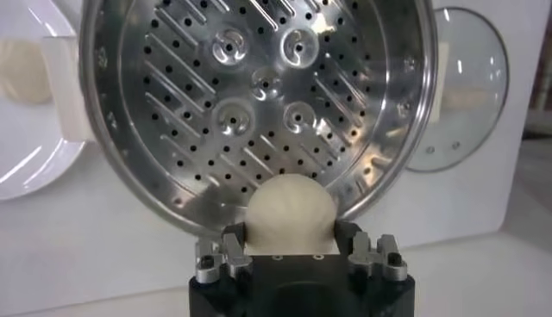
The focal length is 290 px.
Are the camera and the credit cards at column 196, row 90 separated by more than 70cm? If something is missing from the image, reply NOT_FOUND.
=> NOT_FOUND
Tell me if the surface at column 532, row 136 is nearer to the camera than 100cm.
=> no
Tell me the distance from the viewpoint to the perforated tray at column 260, row 95. (in centimeters)
If something is missing from the image, reply NOT_FOUND.
=> The estimated depth of the perforated tray at column 260, row 95 from the camera is 30.3cm.
